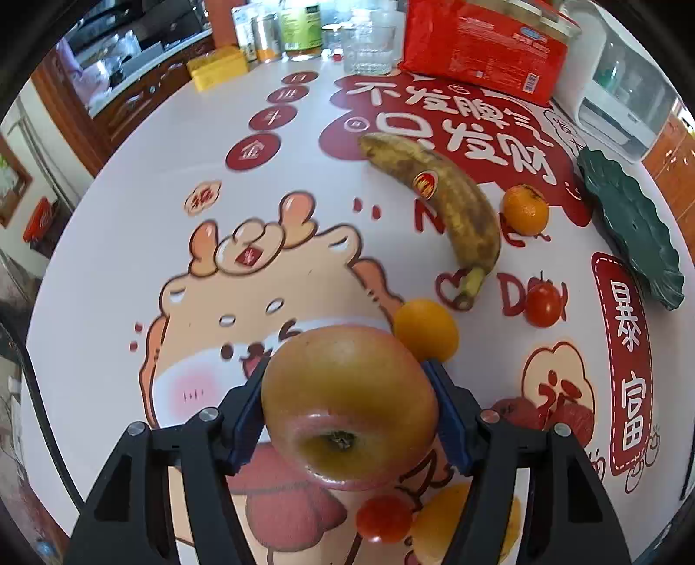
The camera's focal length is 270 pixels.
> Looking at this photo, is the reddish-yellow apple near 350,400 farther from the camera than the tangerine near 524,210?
No.
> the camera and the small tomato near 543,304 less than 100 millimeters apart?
No.
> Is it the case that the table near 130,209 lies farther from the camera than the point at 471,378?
Yes.
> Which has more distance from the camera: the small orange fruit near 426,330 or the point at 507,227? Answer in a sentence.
Of the pair the point at 507,227 and the small orange fruit near 426,330, the one farther out is the point at 507,227.
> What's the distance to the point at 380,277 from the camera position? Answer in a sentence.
The depth of the point at 380,277 is 162 millimeters.
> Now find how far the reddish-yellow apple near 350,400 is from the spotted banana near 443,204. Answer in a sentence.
The segment joining the spotted banana near 443,204 and the reddish-yellow apple near 350,400 has a length of 140 millimeters.
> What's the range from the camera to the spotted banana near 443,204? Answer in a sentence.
In camera coordinates, the spotted banana near 443,204 has a depth of 159 millimeters.
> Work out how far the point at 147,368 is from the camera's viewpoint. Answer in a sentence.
Relative to the camera, the point at 147,368 sits at a depth of 140 millimeters.
